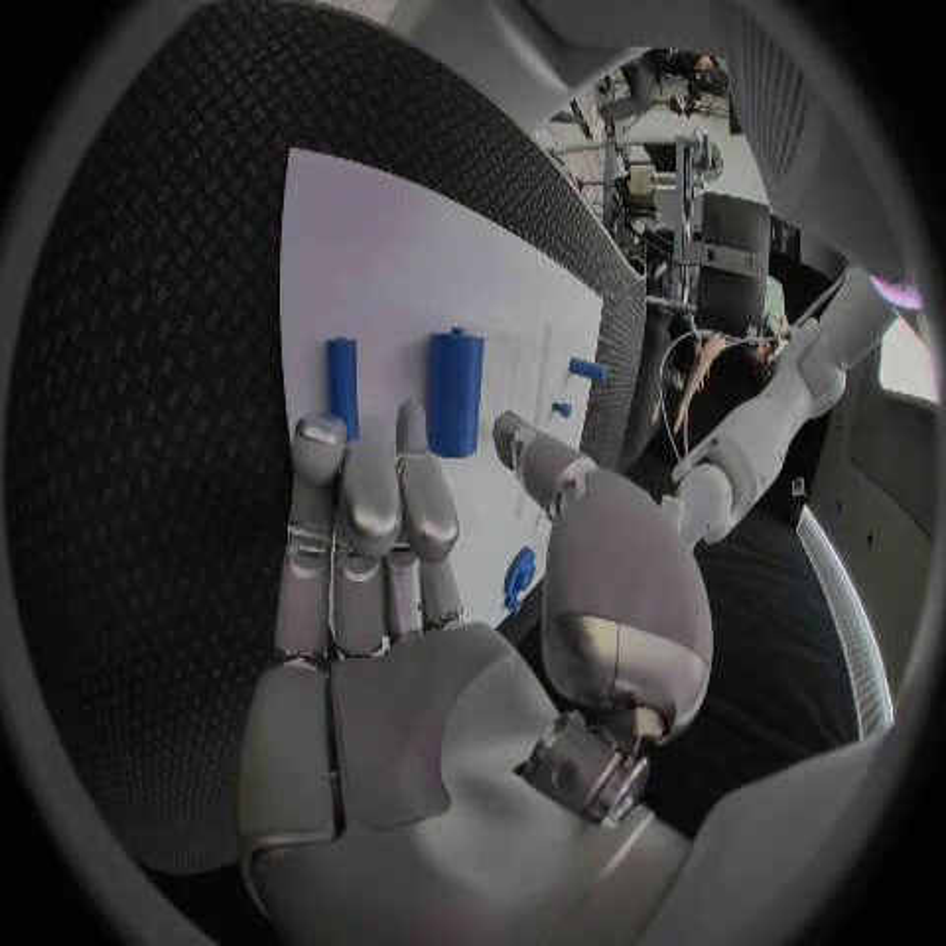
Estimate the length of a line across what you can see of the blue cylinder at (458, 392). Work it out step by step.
True span ~ 2.9 cm
Endpoints: (428, 392), (479, 392)
Apparent span = 479 - 428 = 51 px
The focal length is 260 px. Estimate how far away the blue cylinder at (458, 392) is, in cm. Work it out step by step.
Depth = focal length * true span / apparent span = 260 * 2.9 / 51 = 14.8 cm
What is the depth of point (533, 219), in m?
0.19
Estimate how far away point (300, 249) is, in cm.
8.9
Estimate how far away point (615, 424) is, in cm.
55.0
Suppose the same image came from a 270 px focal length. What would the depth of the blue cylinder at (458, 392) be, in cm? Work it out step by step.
Depth = focal length * true span / apparent span = 270 * 2.9 / 51 = 15.4 cm
